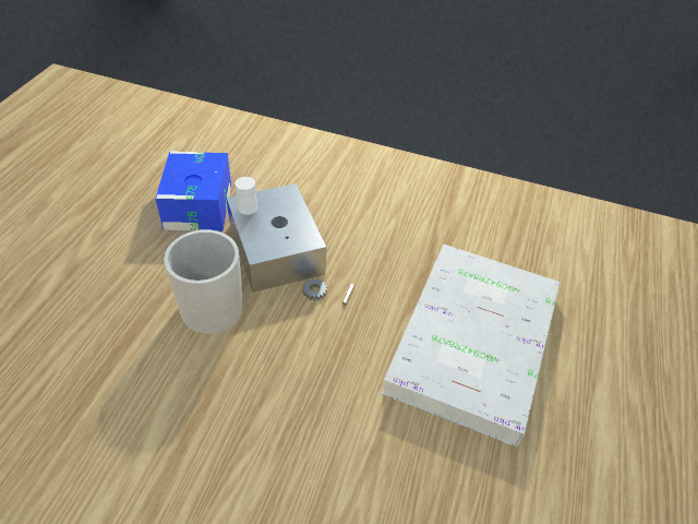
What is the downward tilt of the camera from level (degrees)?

48

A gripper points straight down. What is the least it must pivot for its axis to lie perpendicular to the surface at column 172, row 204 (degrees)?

89

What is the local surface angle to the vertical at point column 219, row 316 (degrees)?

3

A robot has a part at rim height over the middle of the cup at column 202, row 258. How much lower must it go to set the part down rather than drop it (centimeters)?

9.1

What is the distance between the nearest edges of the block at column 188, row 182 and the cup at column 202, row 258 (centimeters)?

9.8

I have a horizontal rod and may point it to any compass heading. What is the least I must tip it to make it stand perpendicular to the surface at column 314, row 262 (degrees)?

0

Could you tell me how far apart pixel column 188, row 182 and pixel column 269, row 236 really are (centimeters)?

15.5

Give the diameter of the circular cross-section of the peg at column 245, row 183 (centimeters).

2.6

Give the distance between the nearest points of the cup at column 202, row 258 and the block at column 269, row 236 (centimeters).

1.5

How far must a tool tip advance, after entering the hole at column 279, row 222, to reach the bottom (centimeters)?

1.7

